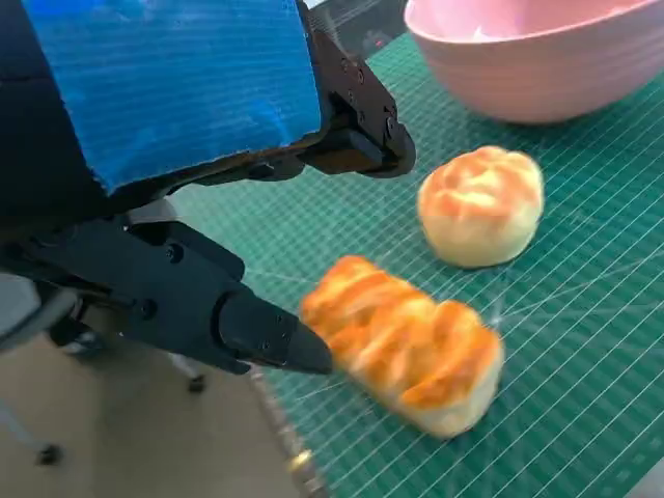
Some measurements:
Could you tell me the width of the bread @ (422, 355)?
roughly 5.5cm
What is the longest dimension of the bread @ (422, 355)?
roughly 10.4cm
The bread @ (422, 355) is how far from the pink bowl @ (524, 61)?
roughly 17.8cm
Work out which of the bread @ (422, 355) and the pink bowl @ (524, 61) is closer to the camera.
the bread
